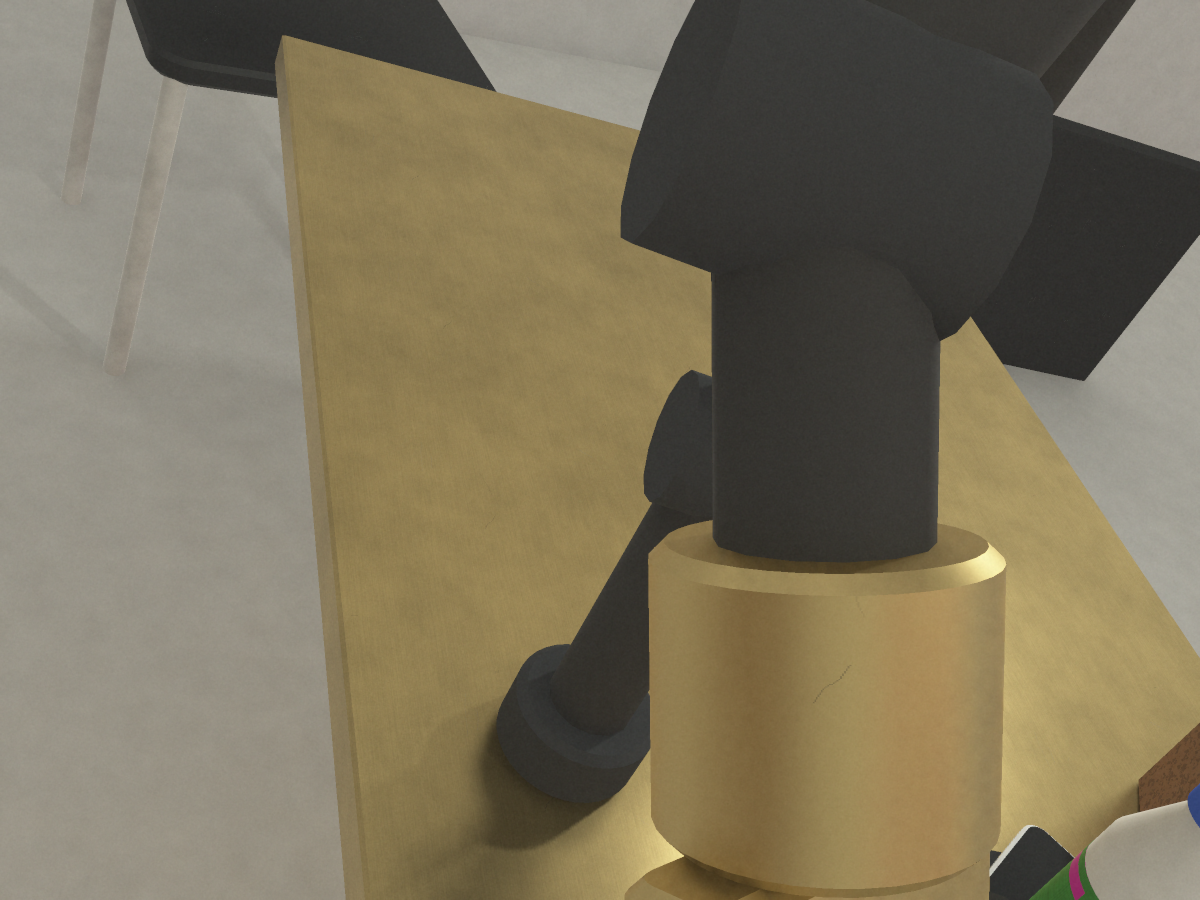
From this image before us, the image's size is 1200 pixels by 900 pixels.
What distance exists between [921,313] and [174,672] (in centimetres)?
131.7

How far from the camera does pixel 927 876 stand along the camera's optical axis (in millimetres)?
223

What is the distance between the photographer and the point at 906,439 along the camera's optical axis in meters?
0.227

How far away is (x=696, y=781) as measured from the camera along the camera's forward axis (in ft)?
0.757

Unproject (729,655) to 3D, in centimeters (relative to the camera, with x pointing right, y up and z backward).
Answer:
(2.2, -3.5, -22.3)

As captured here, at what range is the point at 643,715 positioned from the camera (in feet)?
2.011

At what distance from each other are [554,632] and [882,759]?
1.541ft

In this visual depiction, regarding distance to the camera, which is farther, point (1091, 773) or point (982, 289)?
point (1091, 773)

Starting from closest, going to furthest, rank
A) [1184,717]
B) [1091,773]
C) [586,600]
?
[586,600] < [1091,773] < [1184,717]

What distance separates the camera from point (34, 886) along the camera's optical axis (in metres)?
1.188

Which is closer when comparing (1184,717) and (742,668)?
(742,668)

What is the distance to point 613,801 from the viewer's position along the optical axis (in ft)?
2.015

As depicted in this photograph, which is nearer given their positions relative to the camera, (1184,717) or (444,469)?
(444,469)

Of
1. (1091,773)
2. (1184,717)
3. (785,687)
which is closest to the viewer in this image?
(785,687)

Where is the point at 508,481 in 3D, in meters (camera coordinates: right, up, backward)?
(-0.052, -0.018, -0.755)

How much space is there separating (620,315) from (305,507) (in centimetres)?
84.4

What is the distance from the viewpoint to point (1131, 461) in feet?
8.724

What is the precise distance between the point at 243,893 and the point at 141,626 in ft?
1.094

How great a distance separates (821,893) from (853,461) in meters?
0.073

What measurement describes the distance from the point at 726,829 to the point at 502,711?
15.56 inches

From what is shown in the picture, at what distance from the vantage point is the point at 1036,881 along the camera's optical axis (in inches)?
26.34

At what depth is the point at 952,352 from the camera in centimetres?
110.0

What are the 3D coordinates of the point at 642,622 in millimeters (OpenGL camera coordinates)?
(18, -72, -548)
